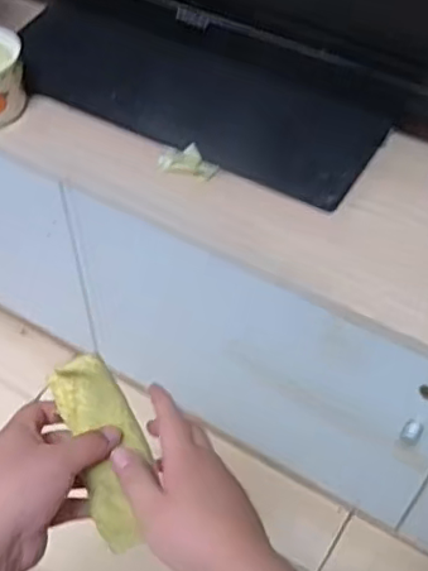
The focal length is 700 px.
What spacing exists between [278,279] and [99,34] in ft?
1.511

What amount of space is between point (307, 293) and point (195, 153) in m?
0.215

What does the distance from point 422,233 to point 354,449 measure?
1.156ft

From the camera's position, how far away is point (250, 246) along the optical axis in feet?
2.481

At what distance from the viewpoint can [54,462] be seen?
0.453 m

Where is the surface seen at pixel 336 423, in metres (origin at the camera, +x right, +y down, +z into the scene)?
(0.167, 0.189, 0.963)

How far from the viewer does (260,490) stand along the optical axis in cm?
108.7

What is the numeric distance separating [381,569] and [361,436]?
19.3 cm

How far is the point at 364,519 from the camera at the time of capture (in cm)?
99.4

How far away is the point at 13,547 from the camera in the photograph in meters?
0.427

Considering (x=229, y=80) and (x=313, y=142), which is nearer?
(x=313, y=142)

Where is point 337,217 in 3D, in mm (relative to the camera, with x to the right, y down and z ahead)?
(131, -71, 759)

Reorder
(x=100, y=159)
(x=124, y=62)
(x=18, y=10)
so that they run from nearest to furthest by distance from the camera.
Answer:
(x=100, y=159) → (x=124, y=62) → (x=18, y=10)

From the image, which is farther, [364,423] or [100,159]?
[364,423]

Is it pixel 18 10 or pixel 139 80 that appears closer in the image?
pixel 139 80

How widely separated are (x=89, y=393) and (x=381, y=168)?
1.437ft

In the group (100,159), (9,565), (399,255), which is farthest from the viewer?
(100,159)

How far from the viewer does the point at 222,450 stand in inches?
43.27

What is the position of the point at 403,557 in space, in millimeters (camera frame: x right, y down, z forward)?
(257, 370, 953)

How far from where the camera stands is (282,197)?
77.0cm

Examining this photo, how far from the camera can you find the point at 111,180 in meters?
0.804

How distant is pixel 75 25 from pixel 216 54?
0.676 ft

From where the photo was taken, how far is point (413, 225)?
747 mm
